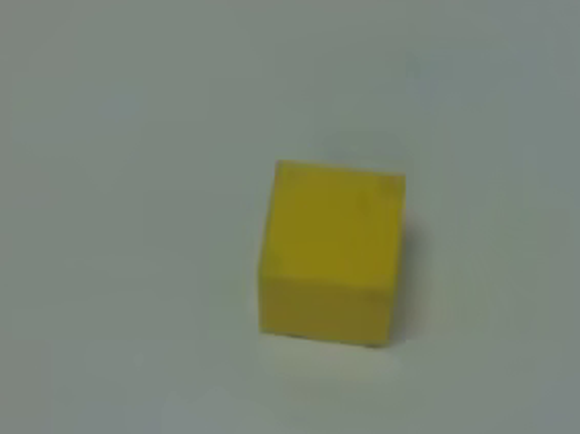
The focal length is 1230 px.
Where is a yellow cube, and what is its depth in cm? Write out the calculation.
Location: (330, 252)
Endpoints: (320, 338), (341, 169)
Size in the image = sqrt((341 - 320)^2 + (338 - 169)^2) = 170 px
Physical size ≈ 5.2 cm
Distance = focal length * physical size / size in the image = 1230 * 5.2 / 170 = 37.6 cm
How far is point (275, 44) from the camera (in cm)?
45.8
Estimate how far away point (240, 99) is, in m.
0.443
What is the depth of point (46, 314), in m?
0.393
